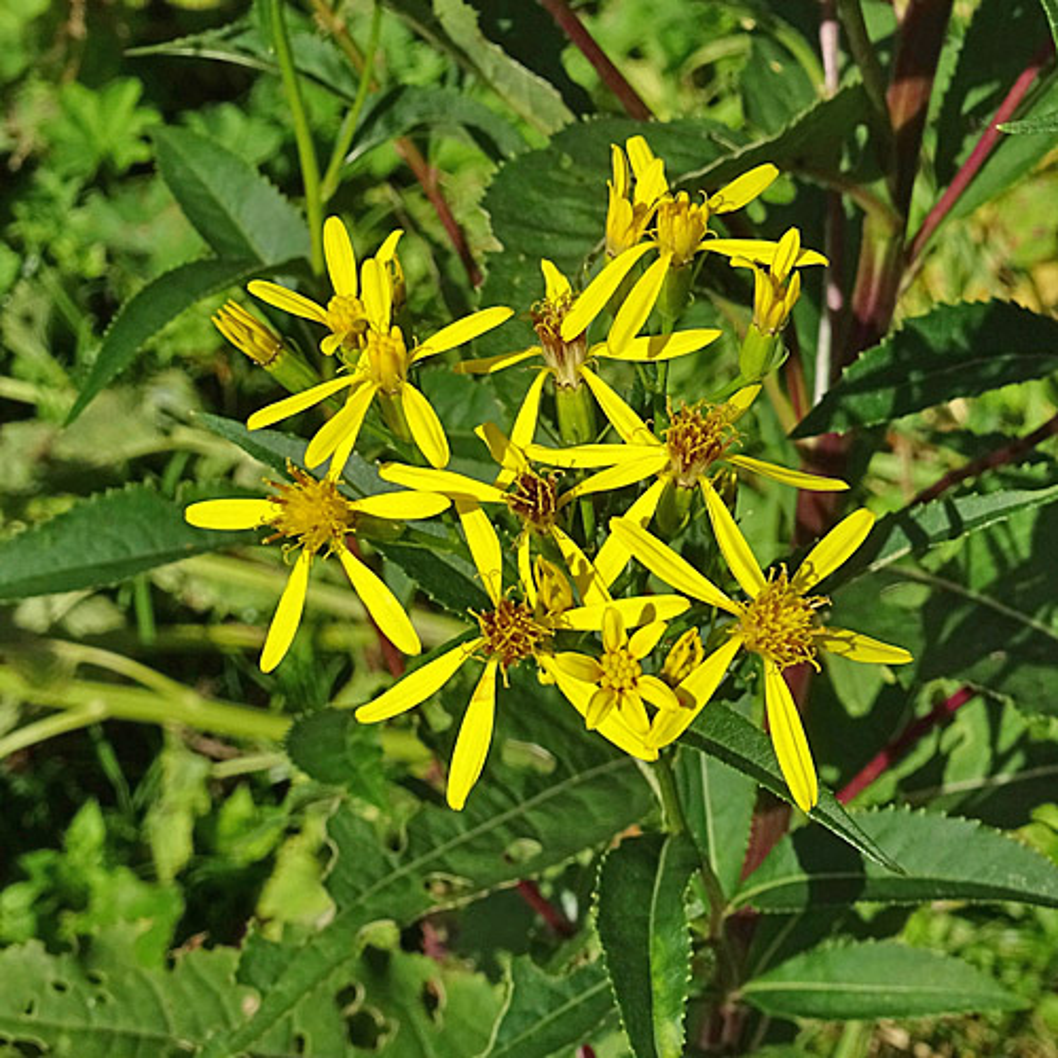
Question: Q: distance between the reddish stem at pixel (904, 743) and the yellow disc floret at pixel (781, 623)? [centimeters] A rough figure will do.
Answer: 6

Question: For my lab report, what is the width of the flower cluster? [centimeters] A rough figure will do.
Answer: 7

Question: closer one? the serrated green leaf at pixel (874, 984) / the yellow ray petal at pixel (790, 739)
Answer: yellow ray petal

